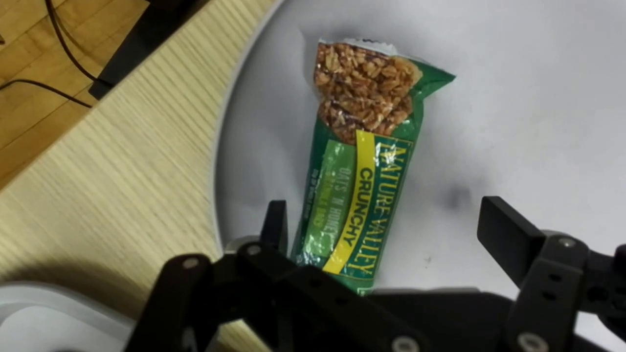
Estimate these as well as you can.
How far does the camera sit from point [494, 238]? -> roughly 14.7 cm
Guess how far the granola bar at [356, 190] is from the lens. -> roughly 15.4 cm
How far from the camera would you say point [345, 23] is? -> roughly 16.0 cm
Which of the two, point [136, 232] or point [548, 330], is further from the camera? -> point [136, 232]
